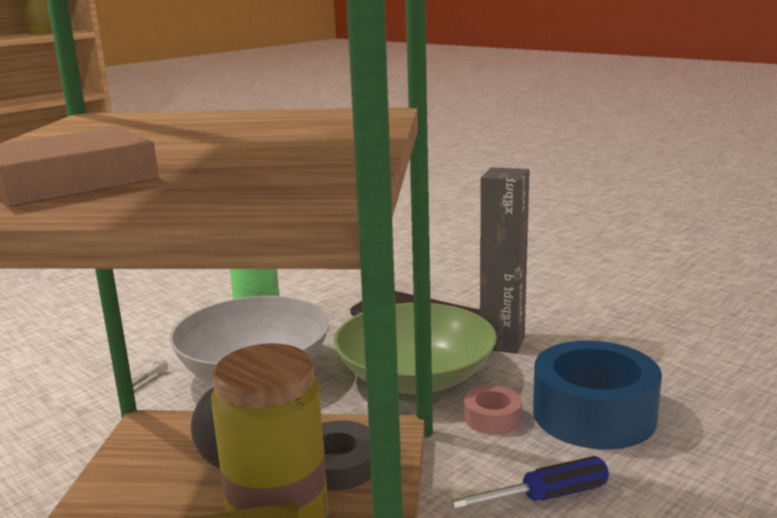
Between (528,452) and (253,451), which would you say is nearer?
(253,451)

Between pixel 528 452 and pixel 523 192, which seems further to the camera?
pixel 523 192

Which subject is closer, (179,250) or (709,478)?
(179,250)

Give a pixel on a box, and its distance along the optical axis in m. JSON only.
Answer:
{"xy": [504, 254], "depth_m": 0.800}

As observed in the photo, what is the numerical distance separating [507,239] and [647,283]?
29.8 cm

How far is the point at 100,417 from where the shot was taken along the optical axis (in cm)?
74.6

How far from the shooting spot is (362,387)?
2.563ft

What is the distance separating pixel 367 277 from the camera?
33.0 cm

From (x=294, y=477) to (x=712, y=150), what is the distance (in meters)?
1.398

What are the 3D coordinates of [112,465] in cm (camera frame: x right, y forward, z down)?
(-22.5, 64.2, 16.8)

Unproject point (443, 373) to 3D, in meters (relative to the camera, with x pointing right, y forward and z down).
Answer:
(0.049, 0.714, 0.104)

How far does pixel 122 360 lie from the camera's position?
27.52 inches

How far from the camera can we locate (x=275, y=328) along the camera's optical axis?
2.826 ft

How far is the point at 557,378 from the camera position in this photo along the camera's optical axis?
0.688 meters

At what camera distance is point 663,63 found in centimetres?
293.9

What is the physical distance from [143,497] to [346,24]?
397.4 cm

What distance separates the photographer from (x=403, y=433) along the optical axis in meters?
0.671

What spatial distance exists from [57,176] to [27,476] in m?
0.380
